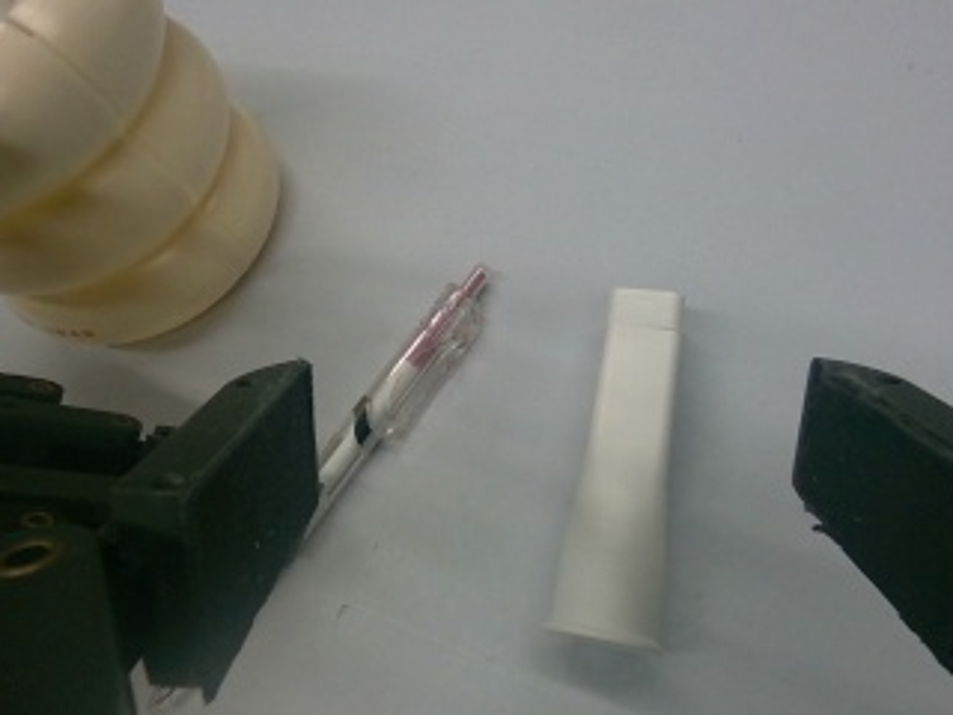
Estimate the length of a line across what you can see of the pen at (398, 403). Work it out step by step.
True size ≈ 1.5 cm
Edges: (374, 385), (414, 416)
Apparent size = √((414 − 374)² + (416 − 385)²) = 51 px
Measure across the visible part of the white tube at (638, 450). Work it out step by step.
True size ≈ 8.5 cm
Edges: (602, 638), (670, 293)
Apparent size = √((670 − 602)² + (638 − 293)²) = 352 px
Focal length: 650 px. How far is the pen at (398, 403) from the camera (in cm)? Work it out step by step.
Distance = focal length × true size ÷ apparent size = 650 × 1.5 ÷ 51 = 19.1 cm
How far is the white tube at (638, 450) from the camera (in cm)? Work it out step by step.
Distance = focal length × true size ÷ apparent size = 650 × 8.5 ÷ 352 = 15.7 cm
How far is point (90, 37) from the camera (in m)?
0.15
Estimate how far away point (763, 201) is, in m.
0.20
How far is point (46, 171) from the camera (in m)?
0.15
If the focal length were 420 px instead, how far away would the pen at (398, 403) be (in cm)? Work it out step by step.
Distance = focal length × true size ÷ apparent size = 420 × 1.5 ÷ 51 = 12.4 cm
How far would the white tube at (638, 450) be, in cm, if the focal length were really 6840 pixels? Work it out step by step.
Distance = focal length × true size ÷ apparent size = 6840 × 8.5 ÷ 352 = 165.2 cm
